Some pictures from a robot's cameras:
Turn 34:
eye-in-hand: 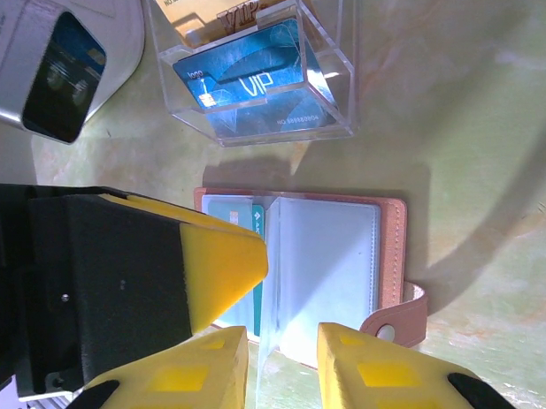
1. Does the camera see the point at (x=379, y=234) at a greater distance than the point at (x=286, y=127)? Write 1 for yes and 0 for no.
0
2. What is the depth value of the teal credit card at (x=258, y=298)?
The teal credit card at (x=258, y=298) sits 8.6 inches from the camera.
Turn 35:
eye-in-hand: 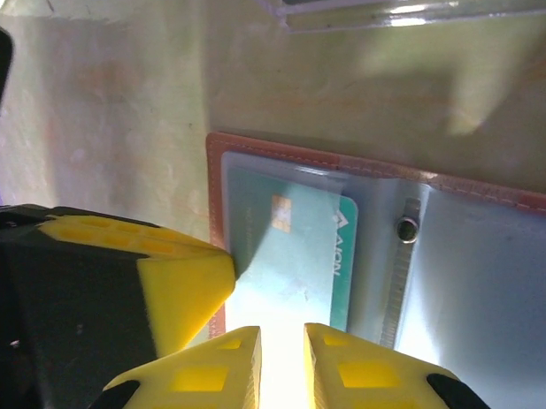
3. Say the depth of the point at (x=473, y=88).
The z-distance from the camera to the point at (x=473, y=88) is 2.8 inches.
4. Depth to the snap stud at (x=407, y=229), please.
The z-distance from the camera to the snap stud at (x=407, y=229) is 3.5 inches.
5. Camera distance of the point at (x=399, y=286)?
The point at (x=399, y=286) sits 3.7 inches from the camera.
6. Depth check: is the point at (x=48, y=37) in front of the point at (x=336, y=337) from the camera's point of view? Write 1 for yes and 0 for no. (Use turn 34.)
0
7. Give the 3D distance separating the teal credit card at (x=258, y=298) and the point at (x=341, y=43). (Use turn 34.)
The real-world distance between the teal credit card at (x=258, y=298) and the point at (x=341, y=43) is approximately 6.2 inches.
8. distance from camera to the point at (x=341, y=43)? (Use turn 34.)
The depth of the point at (x=341, y=43) is 7.2 inches.
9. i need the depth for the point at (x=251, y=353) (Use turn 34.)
The point at (x=251, y=353) is at a depth of 9.6 inches.
